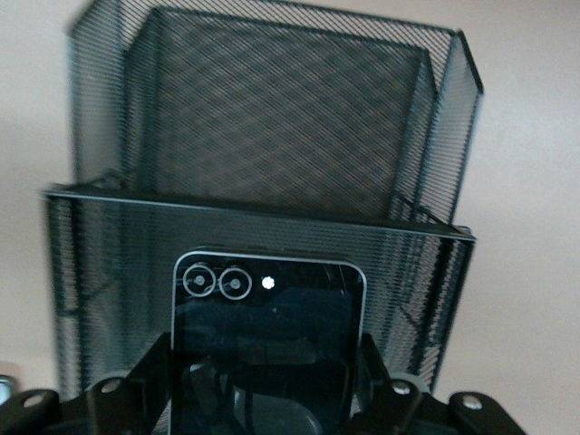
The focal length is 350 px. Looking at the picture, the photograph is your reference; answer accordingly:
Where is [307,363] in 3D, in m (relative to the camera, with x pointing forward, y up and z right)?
(0.137, -0.057, 0.006)

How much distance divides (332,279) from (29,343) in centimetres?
40.7

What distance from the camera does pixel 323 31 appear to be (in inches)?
12.21

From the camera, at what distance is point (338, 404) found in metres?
0.14

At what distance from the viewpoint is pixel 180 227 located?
1.132ft

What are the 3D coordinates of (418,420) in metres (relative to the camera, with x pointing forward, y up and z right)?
(0.098, -0.057, 0.035)

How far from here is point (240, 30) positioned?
307 millimetres

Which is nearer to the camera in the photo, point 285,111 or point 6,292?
point 285,111

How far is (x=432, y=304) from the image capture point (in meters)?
0.24

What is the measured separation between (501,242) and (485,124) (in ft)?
0.42

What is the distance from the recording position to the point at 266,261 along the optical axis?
13.3cm

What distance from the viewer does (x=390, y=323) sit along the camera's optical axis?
0.32 meters

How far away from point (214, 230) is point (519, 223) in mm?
319

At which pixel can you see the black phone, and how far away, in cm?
(267,348), 13.5 cm

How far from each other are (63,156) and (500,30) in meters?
0.42

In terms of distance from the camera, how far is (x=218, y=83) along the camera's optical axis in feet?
1.04

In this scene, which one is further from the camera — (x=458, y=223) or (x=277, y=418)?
(x=458, y=223)

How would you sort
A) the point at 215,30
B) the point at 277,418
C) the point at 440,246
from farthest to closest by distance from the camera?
1. the point at 215,30
2. the point at 440,246
3. the point at 277,418
